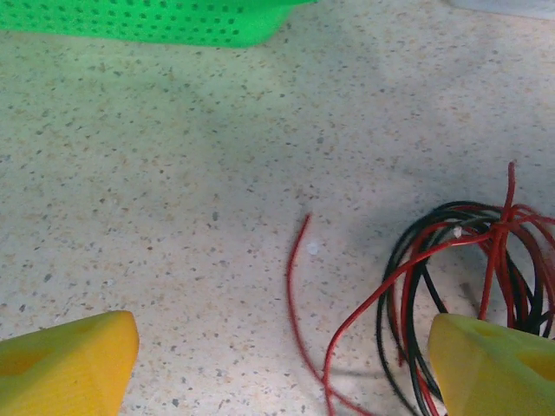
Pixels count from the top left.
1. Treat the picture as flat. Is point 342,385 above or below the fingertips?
below
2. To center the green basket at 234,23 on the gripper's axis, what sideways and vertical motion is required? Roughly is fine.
left by 3cm and up by 8cm
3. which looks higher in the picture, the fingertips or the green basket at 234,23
the green basket at 234,23
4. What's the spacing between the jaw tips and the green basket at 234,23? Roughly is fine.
16cm
